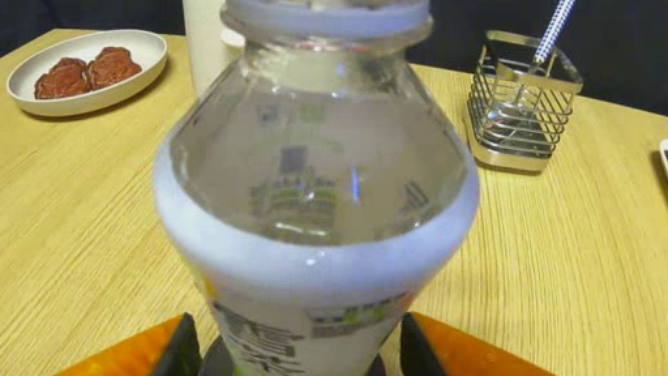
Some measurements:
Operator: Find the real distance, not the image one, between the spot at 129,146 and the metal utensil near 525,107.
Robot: 13.2 inches
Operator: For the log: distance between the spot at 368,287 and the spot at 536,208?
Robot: 10.6 inches
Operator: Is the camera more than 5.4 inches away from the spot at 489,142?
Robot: Yes
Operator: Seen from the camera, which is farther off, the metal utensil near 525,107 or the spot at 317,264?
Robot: The metal utensil near 525,107
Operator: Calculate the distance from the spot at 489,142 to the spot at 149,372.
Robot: 11.6 inches
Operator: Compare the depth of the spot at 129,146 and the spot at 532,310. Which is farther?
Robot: The spot at 129,146
